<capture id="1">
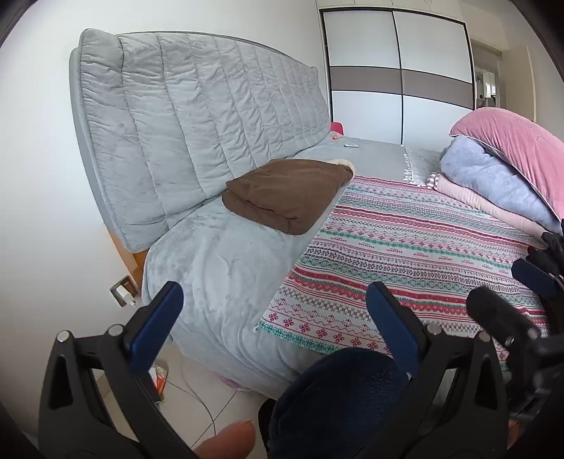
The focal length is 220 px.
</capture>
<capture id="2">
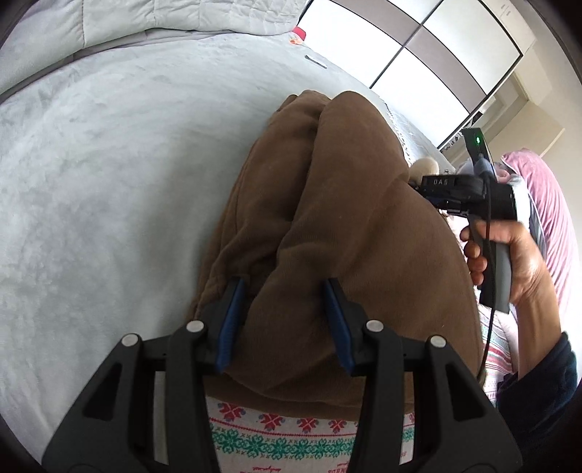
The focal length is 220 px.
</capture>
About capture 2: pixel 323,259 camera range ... 0.112 meters
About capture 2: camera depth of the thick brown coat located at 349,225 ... 0.119 meters
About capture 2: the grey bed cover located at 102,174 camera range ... 0.137 meters
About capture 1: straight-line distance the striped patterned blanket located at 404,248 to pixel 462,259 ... 0.170 meters
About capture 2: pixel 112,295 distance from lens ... 0.107 meters
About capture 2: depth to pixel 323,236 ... 0.116 meters
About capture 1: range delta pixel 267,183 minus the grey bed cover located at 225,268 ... 0.206 meters
